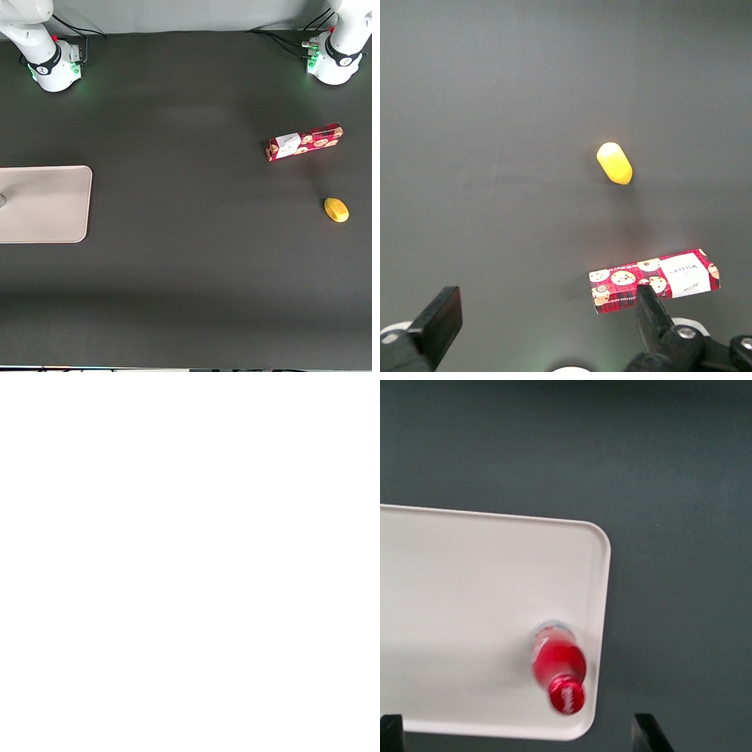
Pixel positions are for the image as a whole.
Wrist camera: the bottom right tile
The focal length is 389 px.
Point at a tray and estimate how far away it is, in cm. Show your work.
Position in the image: (414, 607)
Edge pixels: (428, 732), (446, 509)
Size in the image = √((446 - 428)² + (732 - 509)²) = 224 px
True size ≈ 26.5 cm
Depth = focal length × true size / size in the image = 389 × 26.5 / 224 = 46.0 cm
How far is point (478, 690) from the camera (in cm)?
46.3
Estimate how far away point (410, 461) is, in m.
0.440
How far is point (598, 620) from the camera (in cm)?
46.5
